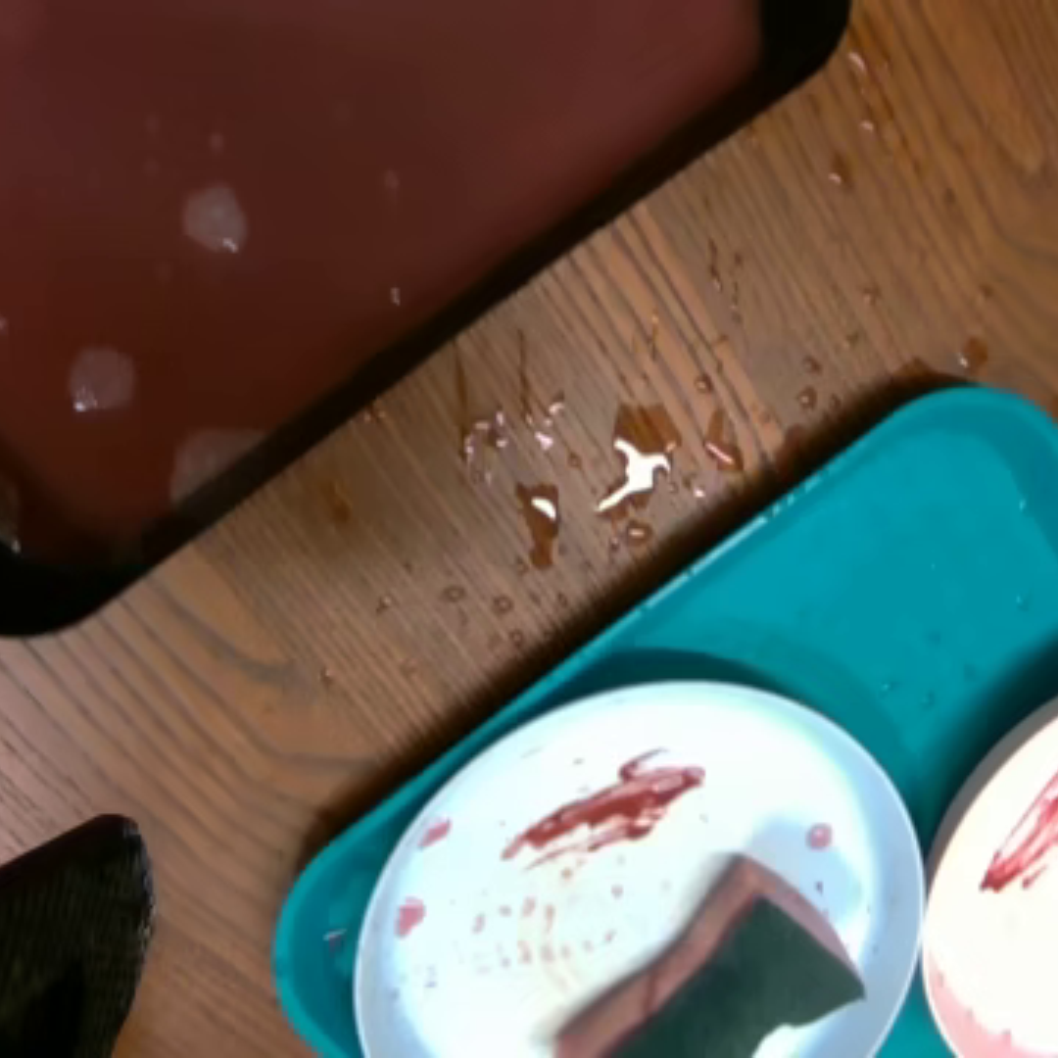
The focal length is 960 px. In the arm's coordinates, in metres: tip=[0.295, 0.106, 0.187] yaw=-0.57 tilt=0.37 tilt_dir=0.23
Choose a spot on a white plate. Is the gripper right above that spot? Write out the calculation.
White plate: pixel (504, 938)
Where the gripper would land: (439, 521)
Error right in the picture ≈ 0.016 m
Error up in the picture ≈ -0.137 m
Picture right, in the arm's axes = (cos(yaw), sin(yaw)) = (cos(-0.57), sin(-0.57)) = (0.842, -0.540)
Picture up, in the arm's axes = (-sin(yaw), cos(yaw)) = (0.540, 0.842)
Move = error right × picture right + error up × picture up = 0.016 × (0.842, -0.540) + (-0.137) × (0.540, 0.842) = (-0.061, -0.124) m
New position = tip + move = (0.295, 0.106) + (-0.061, -0.124) = (0.234, -0.018) m
Length of the move = √((-0.061)² + (-0.124)²) = 0.138 m
Lined up (within 0.02 m)? 0.138 ≥ 0.02, so no
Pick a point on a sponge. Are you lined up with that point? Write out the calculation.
Sponge: pixel (750, 974)
Where the gripper would land: (439, 521)
Error right in the picture ≈ 0.091 m
Error up in the picture ≈ -0.146 m
Picture right, in the arm's axes = (cos(yaw), sin(yaw)) = (cos(-0.57), sin(-0.57)) = (0.842, -0.540)
Picture up, in the arm's axes = (-sin(yaw), cos(yaw)) = (0.540, 0.842)
Move = error right × picture right + error up × picture up = 0.091 × (0.842, -0.540) + (-0.146) × (0.540, 0.842) = (-0.002, -0.172) m
New position = tip + move = (0.295, 0.106) + (-0.002, -0.172) = (0.293, -0.066) m
Length of the move = √((-0.002)² + (-0.172)²) = 0.172 m
Lined up (within 0.02 m)? 0.172 ≥ 0.02, so no
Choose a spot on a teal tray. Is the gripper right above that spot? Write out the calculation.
Teal tray: pixel (921, 598)
Where the gripper would land: (439, 521)
Error right in the picture ≈ 0.158 m
Error up in the picture ≈ -0.032 m
Picture right, in the arm's axes = (cos(yaw), sin(yaw)) = (cos(-0.57), sin(-0.57)) = (0.842, -0.540)
Picture up, in the arm's axes = (-sin(yaw), cos(yaw)) = (0.540, 0.842)
Move = error right × picture right + error up × picture up = 0.158 × (0.842, -0.540) + (-0.032) × (0.540, 0.842) = (0.116, -0.112) m
New position = tip + move = (0.295, 0.106) + (0.116, -0.112) = (0.411, -0.006) m
Length of the move = √(0.116² + (-0.112)²) = 0.161 m
Lined up (within 0.02 m)? 0.161 ≥ 0.02, so no
